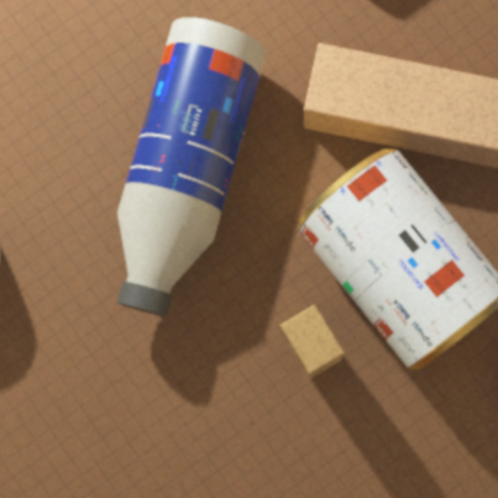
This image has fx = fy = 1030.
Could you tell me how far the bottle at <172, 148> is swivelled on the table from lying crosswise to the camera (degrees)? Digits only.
74
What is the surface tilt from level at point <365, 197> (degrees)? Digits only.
1
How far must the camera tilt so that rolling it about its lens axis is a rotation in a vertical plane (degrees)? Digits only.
80
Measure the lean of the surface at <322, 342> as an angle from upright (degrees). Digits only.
90
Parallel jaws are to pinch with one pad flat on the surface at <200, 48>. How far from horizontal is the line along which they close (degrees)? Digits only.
82
